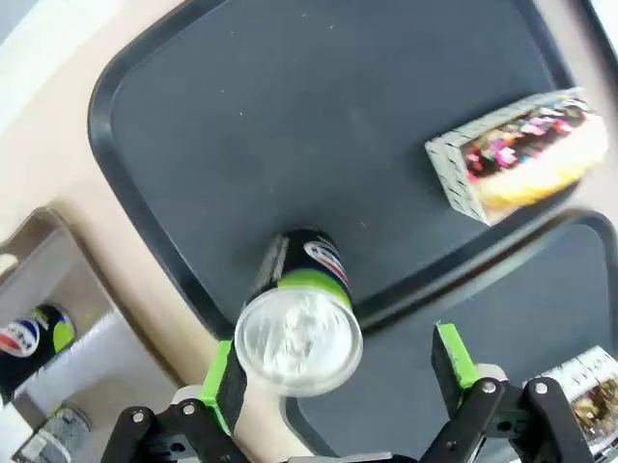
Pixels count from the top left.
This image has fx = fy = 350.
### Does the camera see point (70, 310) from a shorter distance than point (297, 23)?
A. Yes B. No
B.

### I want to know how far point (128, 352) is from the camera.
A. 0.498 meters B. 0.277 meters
B.

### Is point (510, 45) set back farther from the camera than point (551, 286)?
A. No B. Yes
A.

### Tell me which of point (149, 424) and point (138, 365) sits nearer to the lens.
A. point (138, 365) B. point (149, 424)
B.

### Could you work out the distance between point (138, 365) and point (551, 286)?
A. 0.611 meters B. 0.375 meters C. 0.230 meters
B.

